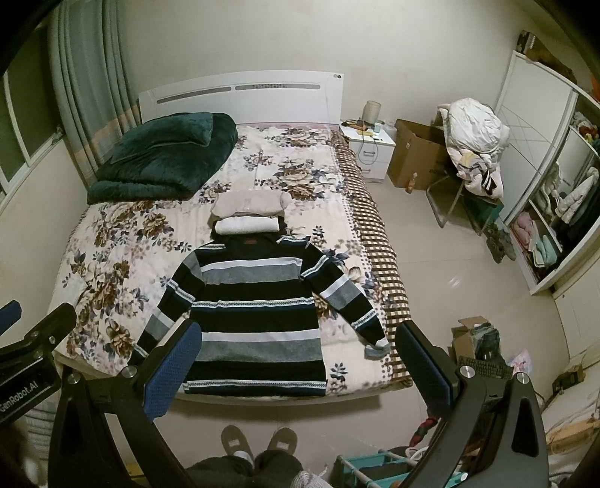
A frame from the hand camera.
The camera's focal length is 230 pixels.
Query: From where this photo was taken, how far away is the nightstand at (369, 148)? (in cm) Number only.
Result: 161.8
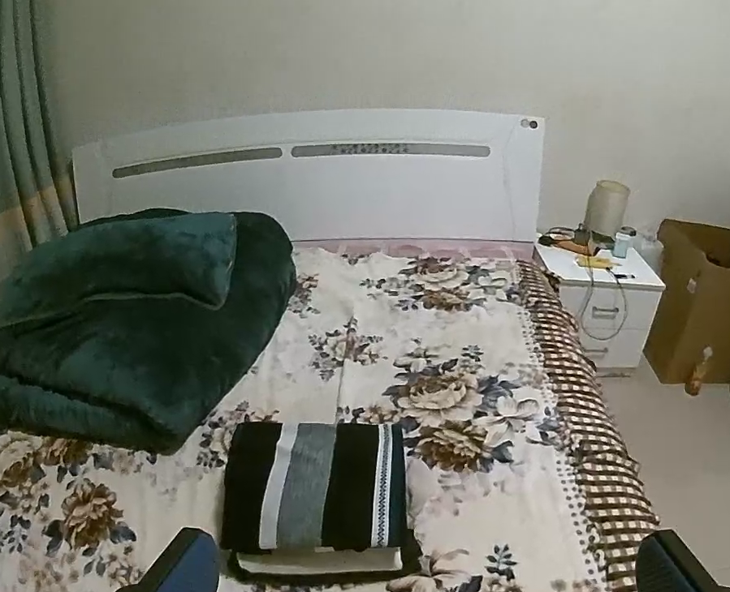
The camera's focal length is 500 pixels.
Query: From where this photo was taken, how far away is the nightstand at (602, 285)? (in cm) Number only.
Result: 150.3
